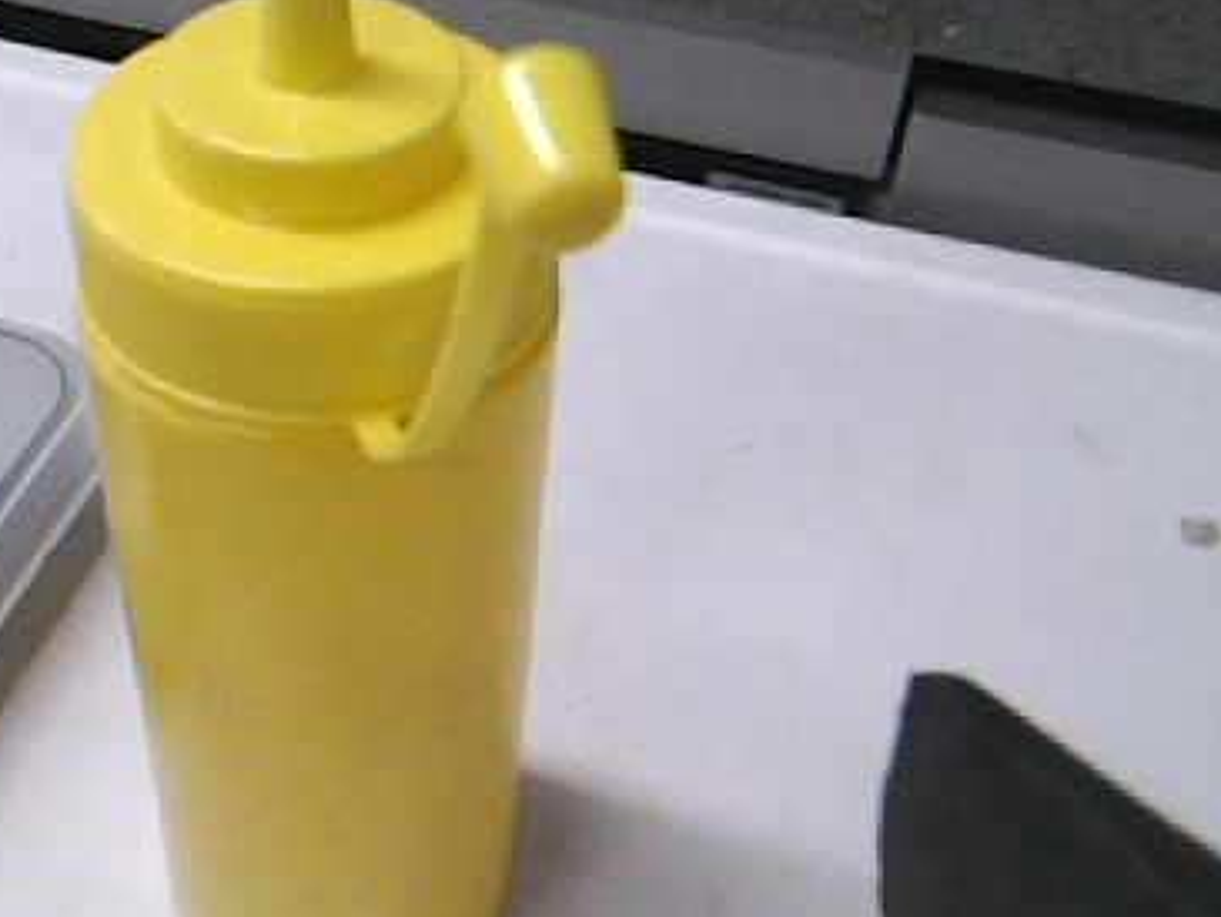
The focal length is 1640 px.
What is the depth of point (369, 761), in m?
0.235
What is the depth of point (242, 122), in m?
0.185
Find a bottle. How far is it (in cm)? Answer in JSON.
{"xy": [329, 195], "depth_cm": 18.2}
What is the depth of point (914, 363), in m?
0.414
